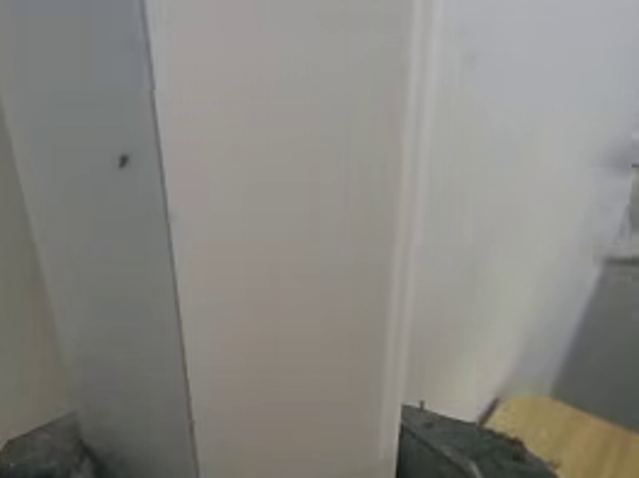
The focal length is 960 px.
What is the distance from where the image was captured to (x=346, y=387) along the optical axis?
79 mm

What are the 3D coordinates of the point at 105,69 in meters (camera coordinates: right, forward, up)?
(-0.015, 0.066, 0.012)

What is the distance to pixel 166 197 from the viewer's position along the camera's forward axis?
69mm

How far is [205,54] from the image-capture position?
0.065m

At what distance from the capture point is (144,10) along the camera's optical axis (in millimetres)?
63

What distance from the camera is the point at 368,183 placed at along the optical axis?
0.072 metres

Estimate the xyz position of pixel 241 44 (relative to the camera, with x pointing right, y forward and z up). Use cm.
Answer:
(-0.5, 6.5, 1.3)

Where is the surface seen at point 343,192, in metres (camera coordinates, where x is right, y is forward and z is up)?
(0.002, 0.072, 0.003)

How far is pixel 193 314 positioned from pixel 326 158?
1.5 cm

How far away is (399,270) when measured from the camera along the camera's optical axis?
76mm

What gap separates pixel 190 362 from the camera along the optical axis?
75 millimetres

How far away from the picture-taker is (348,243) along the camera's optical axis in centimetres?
7.4

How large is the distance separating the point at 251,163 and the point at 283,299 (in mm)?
11

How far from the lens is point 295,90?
6.8cm
